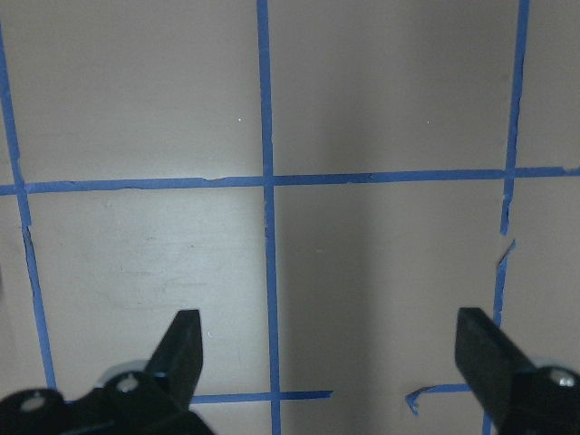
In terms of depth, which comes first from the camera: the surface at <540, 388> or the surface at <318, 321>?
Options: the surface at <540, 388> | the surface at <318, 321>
the surface at <540, 388>

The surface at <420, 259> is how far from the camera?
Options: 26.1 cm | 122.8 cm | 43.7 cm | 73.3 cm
43.7 cm

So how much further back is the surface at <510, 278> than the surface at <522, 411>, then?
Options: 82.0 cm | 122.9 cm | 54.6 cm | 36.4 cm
36.4 cm

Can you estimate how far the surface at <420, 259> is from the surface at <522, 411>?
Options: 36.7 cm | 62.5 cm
36.7 cm

